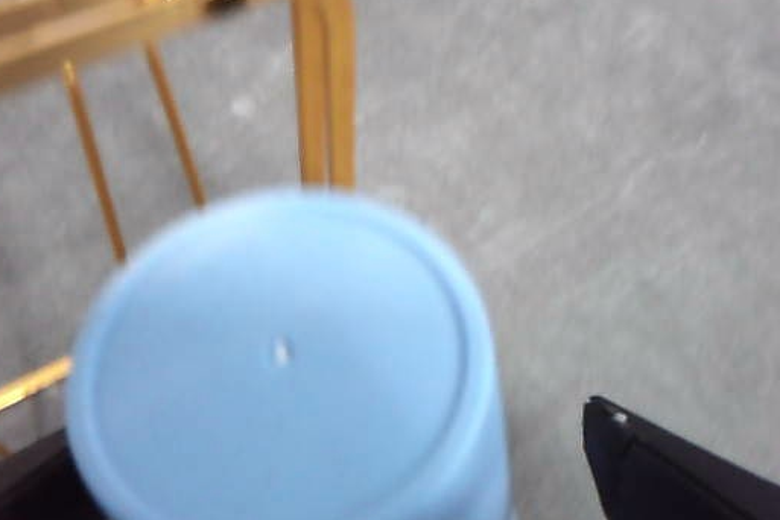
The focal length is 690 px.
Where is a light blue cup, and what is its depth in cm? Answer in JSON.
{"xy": [285, 412], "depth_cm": 8.7}
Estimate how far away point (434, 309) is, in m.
0.10
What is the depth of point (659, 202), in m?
0.30
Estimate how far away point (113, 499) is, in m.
0.08
